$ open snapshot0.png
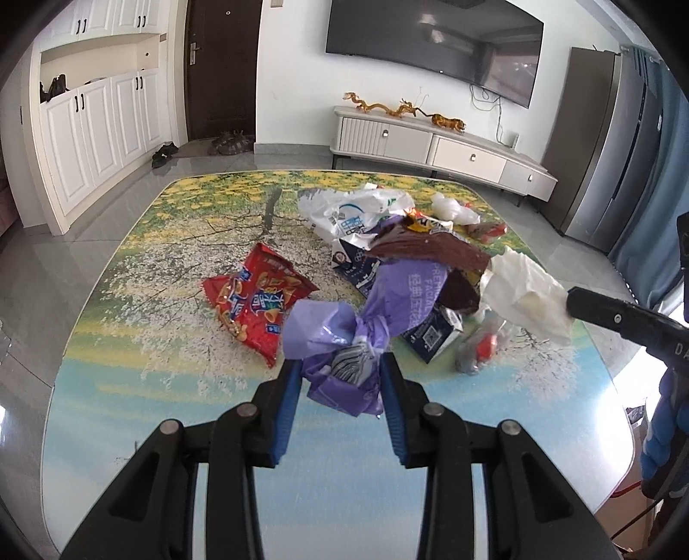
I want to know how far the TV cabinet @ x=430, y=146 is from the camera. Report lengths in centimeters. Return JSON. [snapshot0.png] {"value_cm": 147.1}
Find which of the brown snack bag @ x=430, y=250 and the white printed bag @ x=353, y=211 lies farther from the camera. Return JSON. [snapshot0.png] {"value": "white printed bag"}
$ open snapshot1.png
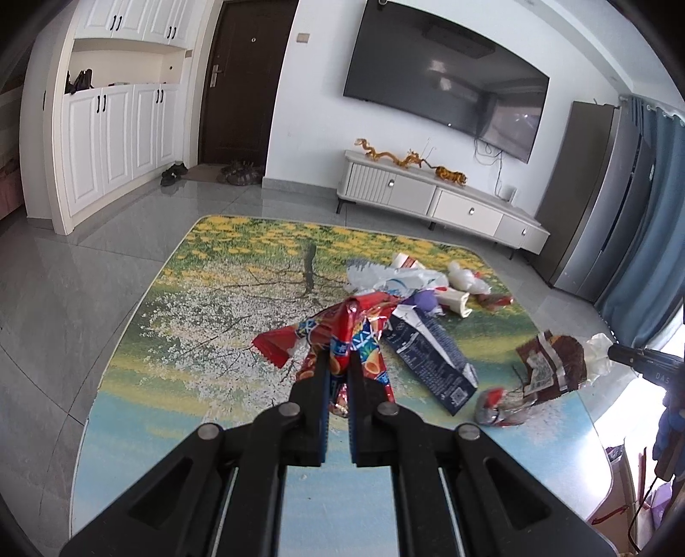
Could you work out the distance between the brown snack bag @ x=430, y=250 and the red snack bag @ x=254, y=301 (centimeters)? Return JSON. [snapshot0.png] {"value_cm": 12.4}
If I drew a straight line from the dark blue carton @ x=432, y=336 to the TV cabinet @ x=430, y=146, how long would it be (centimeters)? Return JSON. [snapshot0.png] {"value_cm": 169.4}
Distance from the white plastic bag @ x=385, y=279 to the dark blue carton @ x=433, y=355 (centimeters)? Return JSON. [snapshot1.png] {"value_cm": 9.4}
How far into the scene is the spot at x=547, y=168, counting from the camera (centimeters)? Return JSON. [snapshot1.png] {"value_cm": 163.0}
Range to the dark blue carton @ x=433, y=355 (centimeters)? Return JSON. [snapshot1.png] {"value_cm": 24.5}
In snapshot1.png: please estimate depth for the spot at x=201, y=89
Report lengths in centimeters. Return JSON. {"value_cm": 181.1}
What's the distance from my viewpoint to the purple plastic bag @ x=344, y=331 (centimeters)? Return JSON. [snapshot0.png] {"value_cm": 11.6}
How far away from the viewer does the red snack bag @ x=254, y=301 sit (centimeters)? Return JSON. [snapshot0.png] {"value_cm": 18.4}
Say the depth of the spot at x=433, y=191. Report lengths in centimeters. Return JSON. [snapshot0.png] {"value_cm": 43.5}
